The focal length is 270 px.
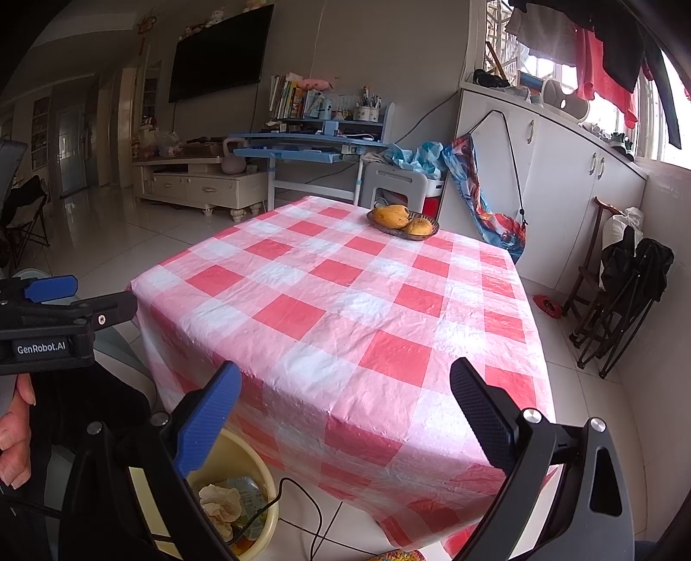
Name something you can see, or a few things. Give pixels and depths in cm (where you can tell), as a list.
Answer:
- basin (272, 514)
- black cable (320, 512)
- checked tablecloth (346, 311): 27.6 cm

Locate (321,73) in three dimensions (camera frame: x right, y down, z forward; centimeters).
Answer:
(-15.3, -136.5, 126.2)

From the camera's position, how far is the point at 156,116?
1847 mm

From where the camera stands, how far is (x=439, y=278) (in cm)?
36.6

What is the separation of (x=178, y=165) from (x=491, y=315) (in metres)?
2.303

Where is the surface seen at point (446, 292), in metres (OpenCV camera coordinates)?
(0.132, 0.004, 0.332)

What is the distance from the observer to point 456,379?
0.101 meters

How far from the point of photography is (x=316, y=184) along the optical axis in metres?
1.617

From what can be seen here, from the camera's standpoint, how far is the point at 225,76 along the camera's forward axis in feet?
4.558

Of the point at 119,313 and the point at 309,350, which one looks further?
the point at 309,350

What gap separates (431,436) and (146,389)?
57.8 centimetres

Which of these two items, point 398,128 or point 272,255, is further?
point 398,128

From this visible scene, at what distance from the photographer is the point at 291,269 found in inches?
13.12

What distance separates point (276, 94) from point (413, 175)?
38.97 inches

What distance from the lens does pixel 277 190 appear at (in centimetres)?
173.9

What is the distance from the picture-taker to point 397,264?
1.266ft

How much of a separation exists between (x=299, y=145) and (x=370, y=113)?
0.450 meters

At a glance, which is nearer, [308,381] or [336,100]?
[308,381]
